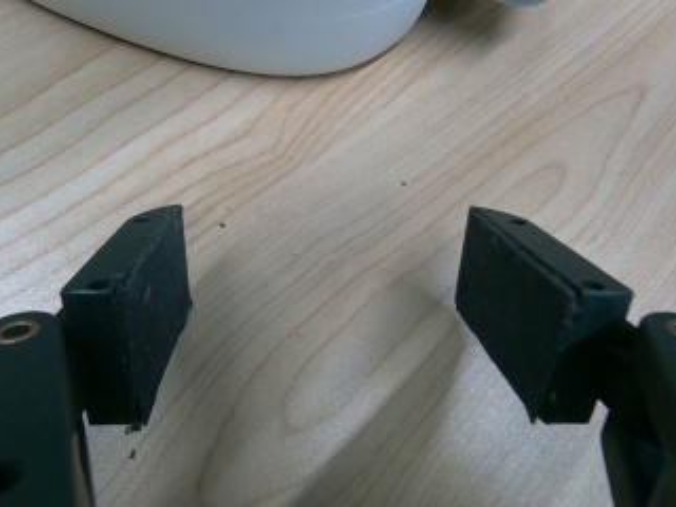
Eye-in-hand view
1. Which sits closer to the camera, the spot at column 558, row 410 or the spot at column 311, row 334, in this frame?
the spot at column 558, row 410
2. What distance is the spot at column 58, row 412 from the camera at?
4.9 cm
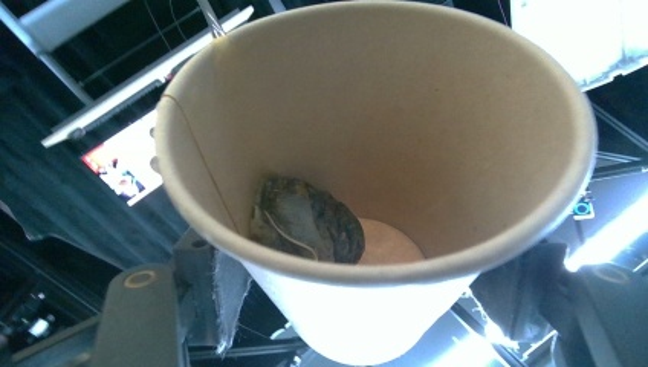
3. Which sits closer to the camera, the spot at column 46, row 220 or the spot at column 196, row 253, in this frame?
the spot at column 196, row 253
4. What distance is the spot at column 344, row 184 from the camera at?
13.5 cm
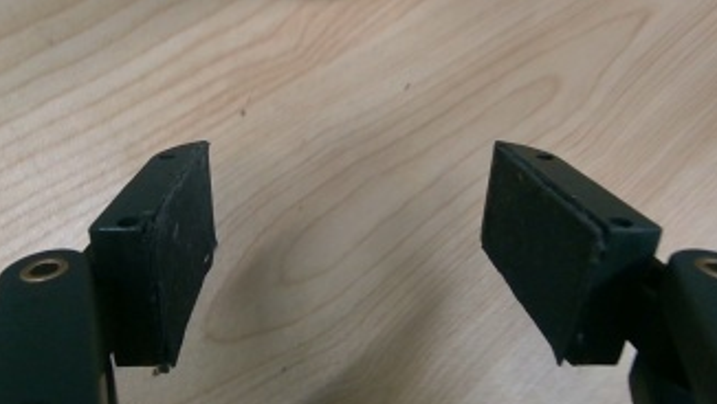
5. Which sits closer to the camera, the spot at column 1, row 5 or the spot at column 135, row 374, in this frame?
the spot at column 135, row 374
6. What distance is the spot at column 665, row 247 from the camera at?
13.4 cm
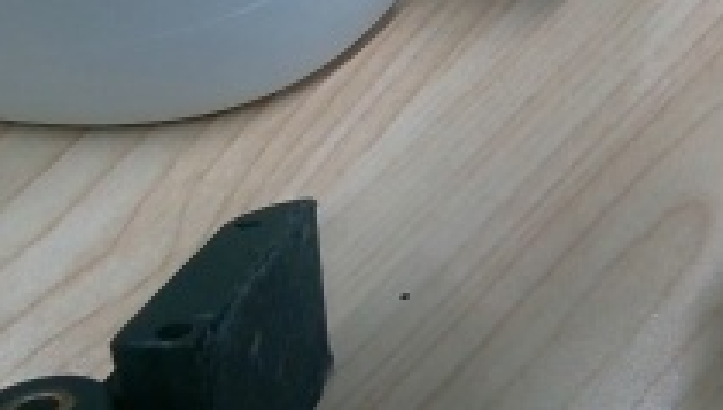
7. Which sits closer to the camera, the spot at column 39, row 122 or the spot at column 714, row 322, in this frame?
the spot at column 714, row 322
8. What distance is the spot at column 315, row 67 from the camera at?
12.8 cm
